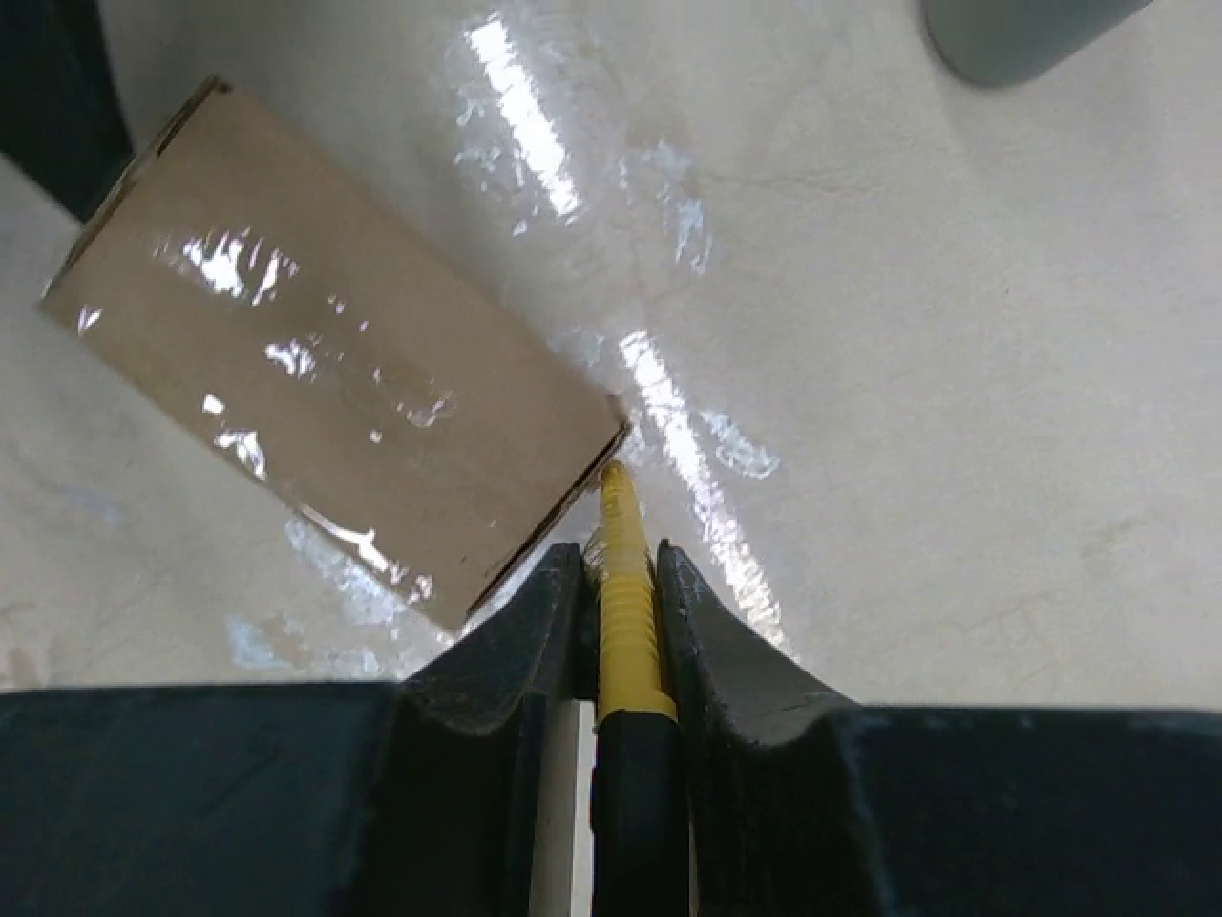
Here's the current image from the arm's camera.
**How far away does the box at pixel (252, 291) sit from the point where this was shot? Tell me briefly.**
The depth of the box at pixel (252, 291) is 15.3 centimeters.

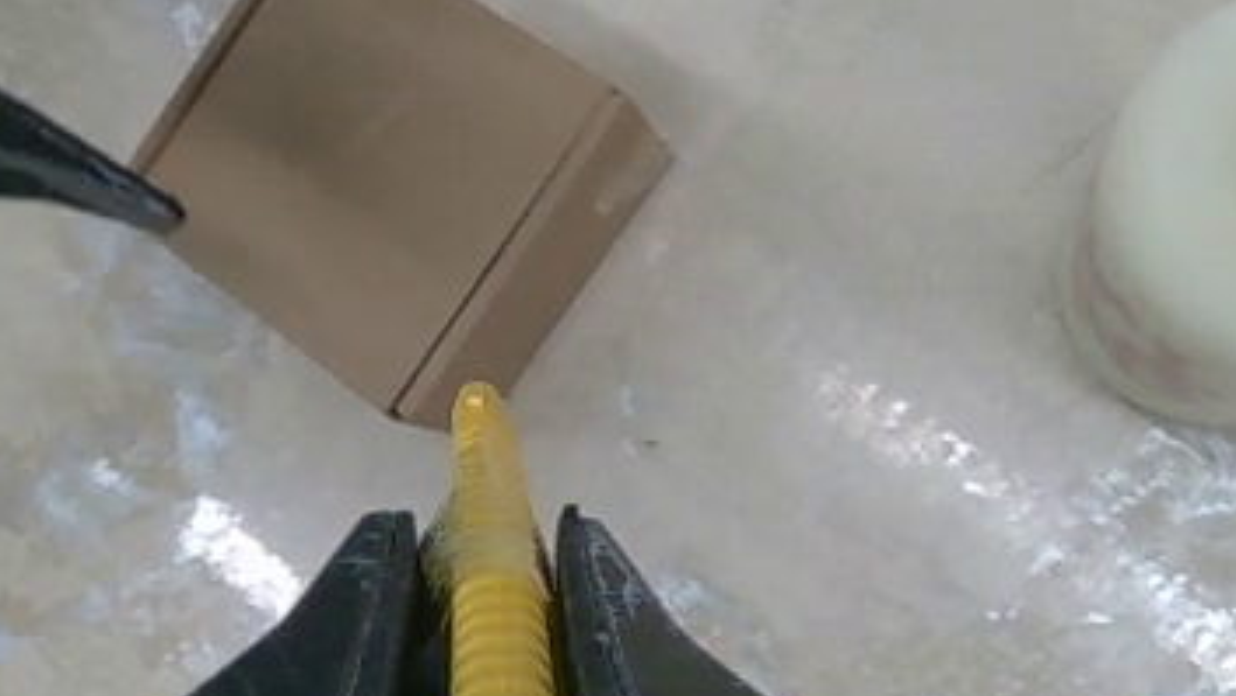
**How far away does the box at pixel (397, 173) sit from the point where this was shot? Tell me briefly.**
The depth of the box at pixel (397, 173) is 36.2 centimeters.

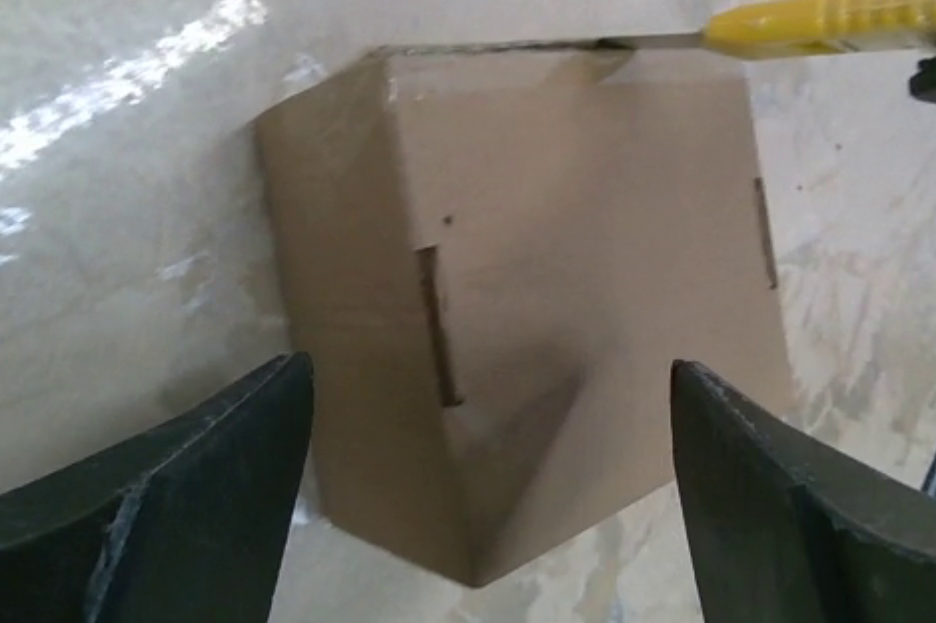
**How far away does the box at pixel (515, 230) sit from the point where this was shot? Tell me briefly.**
The depth of the box at pixel (515, 230) is 15.5 centimeters.

